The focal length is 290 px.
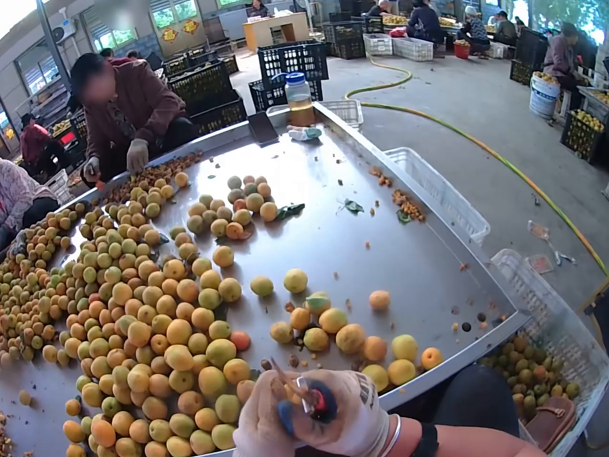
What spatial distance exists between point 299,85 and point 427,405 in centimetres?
98.0

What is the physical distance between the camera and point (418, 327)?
0.460 meters

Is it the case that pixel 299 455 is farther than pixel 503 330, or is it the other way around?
pixel 299 455

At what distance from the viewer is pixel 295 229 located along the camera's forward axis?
686 mm

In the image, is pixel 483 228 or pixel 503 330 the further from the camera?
pixel 483 228

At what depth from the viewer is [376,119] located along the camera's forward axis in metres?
1.740

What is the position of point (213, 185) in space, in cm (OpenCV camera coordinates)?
(-27.6, -13.5, 85.4)

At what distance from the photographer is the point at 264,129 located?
3.329ft

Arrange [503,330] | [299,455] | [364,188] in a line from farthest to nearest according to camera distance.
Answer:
[364,188] → [299,455] → [503,330]

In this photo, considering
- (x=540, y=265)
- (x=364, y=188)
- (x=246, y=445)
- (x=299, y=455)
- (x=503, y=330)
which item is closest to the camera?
(x=246, y=445)

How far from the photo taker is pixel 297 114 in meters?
1.027

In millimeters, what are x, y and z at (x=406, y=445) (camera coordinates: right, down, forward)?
(111, 225, 229)

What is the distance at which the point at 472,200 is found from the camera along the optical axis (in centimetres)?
112.4

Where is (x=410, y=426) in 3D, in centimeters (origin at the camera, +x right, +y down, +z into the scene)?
(12.0, 21.4, 25.0)

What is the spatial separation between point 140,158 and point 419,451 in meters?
1.113

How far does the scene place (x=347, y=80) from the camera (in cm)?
232.8

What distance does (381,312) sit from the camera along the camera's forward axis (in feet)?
1.646

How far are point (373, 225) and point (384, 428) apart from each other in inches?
18.22

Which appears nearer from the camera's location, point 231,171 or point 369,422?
point 369,422

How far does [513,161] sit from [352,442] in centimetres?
154.0

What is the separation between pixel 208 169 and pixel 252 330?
24.33 inches

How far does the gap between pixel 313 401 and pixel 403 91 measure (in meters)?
2.304

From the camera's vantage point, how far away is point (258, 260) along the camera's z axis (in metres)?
0.639
